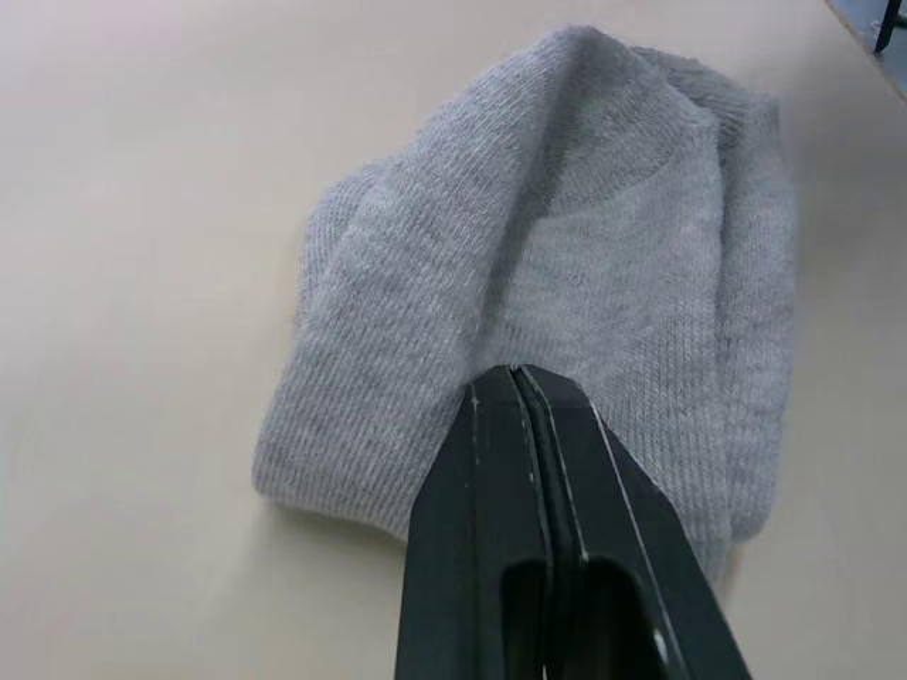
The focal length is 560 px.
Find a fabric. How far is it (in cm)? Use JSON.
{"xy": [587, 220], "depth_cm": 11.9}
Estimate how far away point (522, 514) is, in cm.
6.1
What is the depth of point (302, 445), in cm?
8.7
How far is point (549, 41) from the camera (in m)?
0.119
